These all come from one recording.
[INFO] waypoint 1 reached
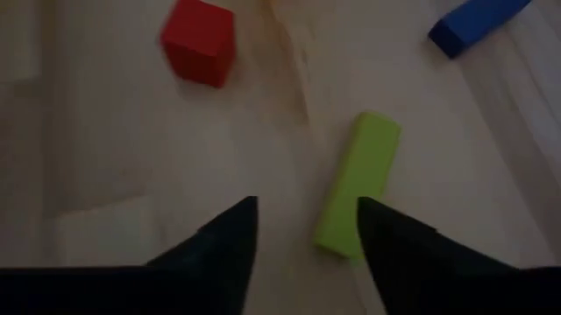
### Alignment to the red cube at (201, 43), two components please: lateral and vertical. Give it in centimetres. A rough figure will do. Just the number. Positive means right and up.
-5, 6

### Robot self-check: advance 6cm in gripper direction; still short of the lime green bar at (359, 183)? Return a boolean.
false

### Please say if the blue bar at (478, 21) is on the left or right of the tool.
right

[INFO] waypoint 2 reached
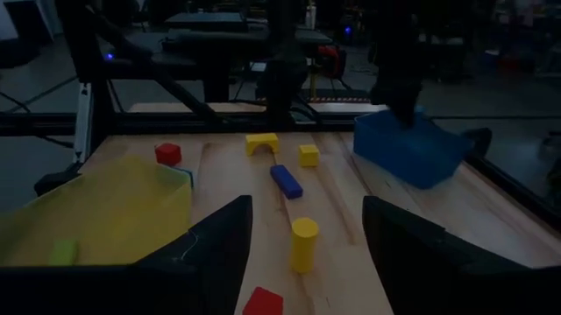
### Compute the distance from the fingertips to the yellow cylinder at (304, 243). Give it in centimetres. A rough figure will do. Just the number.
21

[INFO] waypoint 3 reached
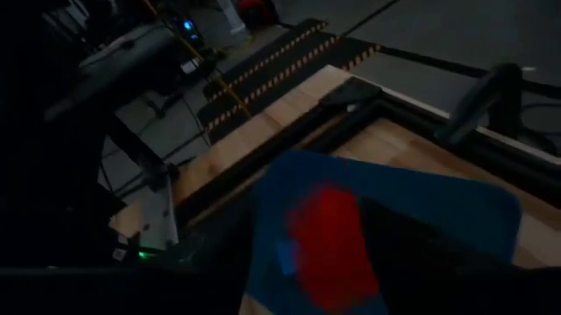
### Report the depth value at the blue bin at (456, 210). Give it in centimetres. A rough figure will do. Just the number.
18

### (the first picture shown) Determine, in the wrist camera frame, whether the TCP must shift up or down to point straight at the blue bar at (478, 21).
up

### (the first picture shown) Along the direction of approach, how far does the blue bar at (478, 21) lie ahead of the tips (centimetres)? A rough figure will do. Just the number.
10

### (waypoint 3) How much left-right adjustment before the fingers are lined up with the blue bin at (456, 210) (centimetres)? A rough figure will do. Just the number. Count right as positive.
10

